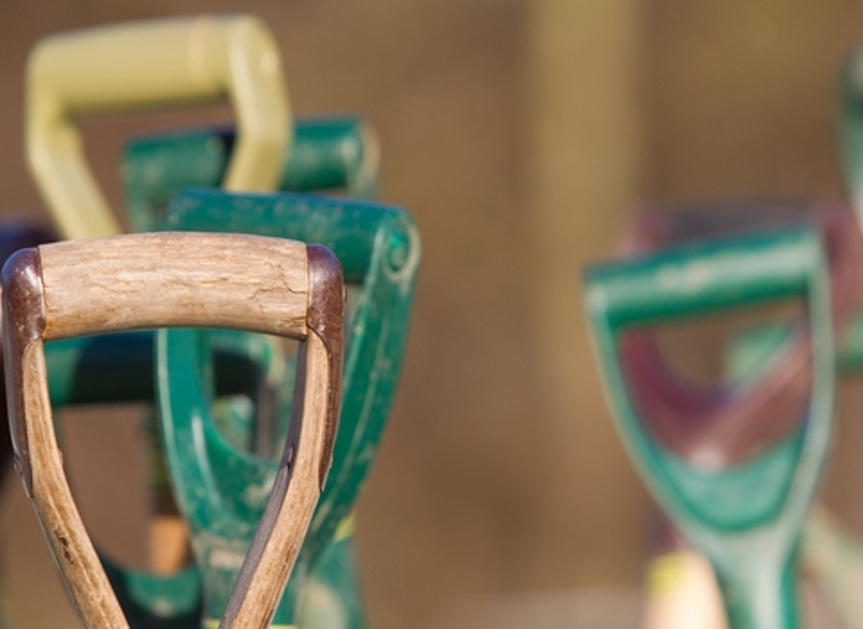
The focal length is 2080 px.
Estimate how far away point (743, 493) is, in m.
0.940
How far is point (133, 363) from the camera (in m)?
0.857
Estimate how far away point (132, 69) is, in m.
0.932
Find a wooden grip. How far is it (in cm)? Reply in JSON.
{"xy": [177, 283], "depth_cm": 68.6}
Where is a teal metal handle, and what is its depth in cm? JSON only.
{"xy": [213, 157], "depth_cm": 96.6}
